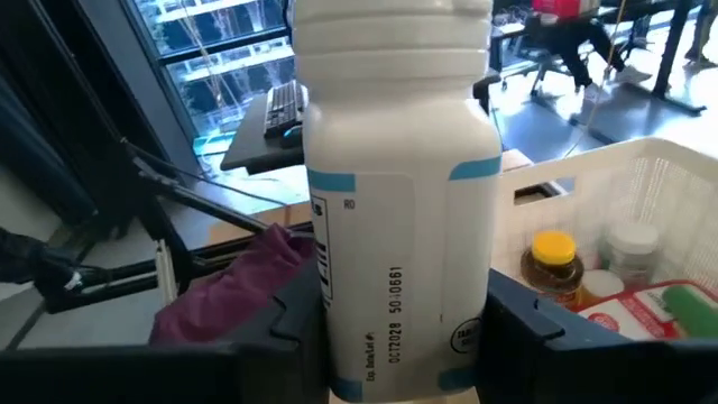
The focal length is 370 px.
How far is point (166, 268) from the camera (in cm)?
67.0
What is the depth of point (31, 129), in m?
2.464
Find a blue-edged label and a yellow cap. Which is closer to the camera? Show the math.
Blue-edged label: pixel (399, 202), depth ≈ 6.7 cm
Yellow cap: pixel (554, 262), depth ≈ 43.8 cm
Comparison: 6.7 < 43.8
Closer to the camera: blue-edged label
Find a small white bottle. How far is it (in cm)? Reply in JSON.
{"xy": [632, 247], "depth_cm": 45.4}
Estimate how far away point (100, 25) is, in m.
2.315
